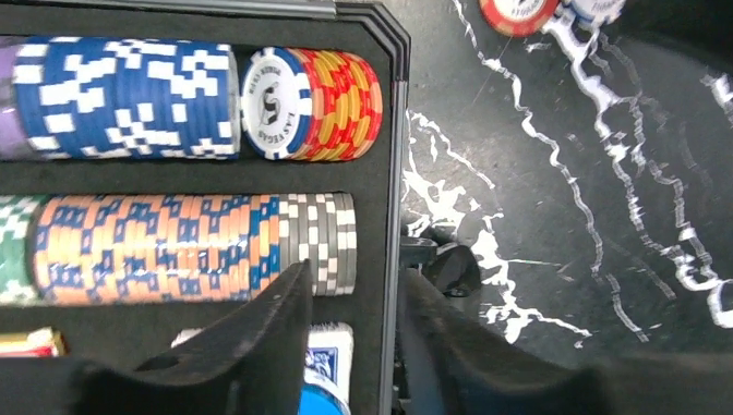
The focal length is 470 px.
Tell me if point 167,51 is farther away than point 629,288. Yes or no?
no
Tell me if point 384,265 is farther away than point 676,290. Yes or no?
no
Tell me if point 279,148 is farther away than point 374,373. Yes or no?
no
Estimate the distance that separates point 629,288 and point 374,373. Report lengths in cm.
17 centimetres
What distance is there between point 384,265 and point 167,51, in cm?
11 centimetres
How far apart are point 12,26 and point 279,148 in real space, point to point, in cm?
9 centimetres
